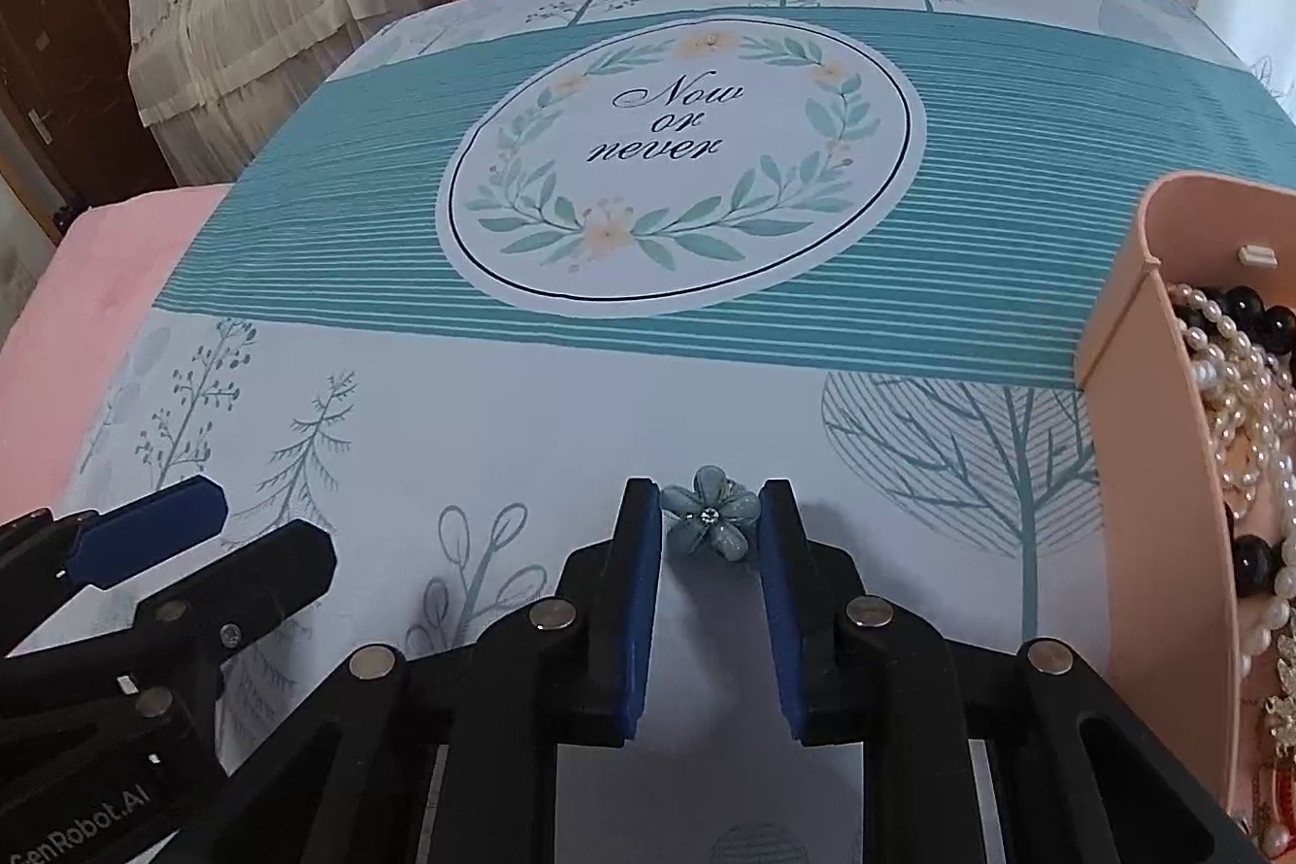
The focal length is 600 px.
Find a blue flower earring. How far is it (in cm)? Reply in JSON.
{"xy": [718, 514], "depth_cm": 12.5}
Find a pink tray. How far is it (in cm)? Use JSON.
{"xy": [1172, 470], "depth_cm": 8.5}
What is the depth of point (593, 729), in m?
0.065
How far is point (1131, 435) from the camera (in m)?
0.104
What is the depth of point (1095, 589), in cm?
10.7
